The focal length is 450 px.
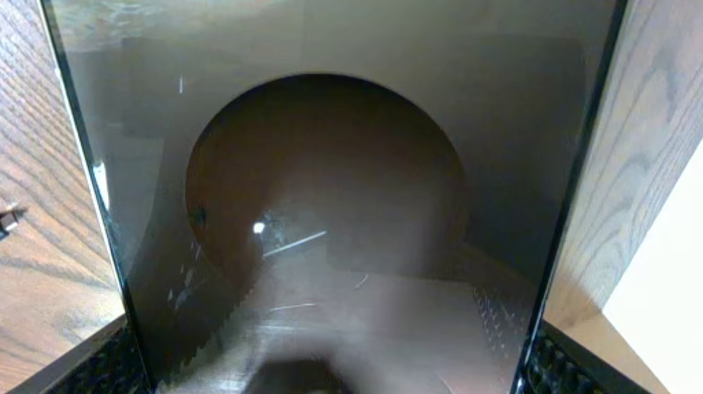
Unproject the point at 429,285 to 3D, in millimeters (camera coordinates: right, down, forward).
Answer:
(15, 17, 84)

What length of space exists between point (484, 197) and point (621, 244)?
667mm

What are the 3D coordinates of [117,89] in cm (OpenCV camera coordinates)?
(-3.6, -1.7, 6.7)

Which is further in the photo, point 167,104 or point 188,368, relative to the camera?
point 188,368

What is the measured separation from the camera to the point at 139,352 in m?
0.096

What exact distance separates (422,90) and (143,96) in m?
0.043

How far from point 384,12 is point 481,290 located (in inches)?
2.10

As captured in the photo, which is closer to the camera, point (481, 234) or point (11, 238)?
point (481, 234)

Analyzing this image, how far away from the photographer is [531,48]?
0.206 feet

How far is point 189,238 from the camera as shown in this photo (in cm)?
7.9

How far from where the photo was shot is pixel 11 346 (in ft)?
0.988

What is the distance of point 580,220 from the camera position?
50.9cm

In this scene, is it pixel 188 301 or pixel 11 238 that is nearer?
pixel 188 301

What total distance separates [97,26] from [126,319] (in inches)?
2.28

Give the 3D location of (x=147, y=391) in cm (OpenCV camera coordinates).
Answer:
(-4.5, 4.3, 9.7)

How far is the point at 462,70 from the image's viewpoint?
2.52 inches

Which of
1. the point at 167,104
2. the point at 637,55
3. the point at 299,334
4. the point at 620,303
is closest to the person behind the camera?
the point at 167,104

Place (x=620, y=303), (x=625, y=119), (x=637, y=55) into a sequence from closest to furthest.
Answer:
(x=637, y=55)
(x=625, y=119)
(x=620, y=303)

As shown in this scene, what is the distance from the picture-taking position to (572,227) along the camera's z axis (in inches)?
20.24

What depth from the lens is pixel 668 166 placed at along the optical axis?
1.600ft

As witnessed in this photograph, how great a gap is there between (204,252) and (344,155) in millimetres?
31

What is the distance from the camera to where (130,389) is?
9.1 centimetres
